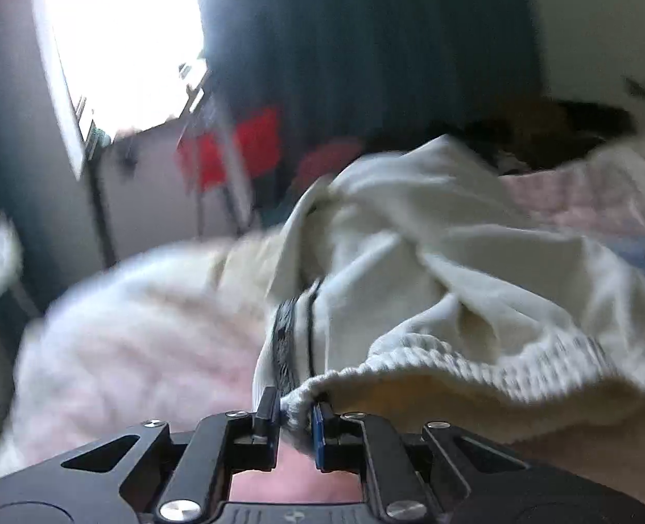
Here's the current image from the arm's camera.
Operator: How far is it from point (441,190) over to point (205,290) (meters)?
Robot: 0.31
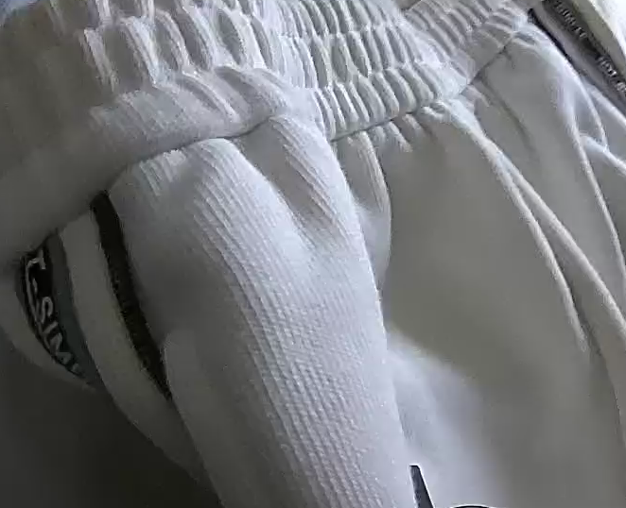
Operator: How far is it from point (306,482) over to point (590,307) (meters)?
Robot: 0.20
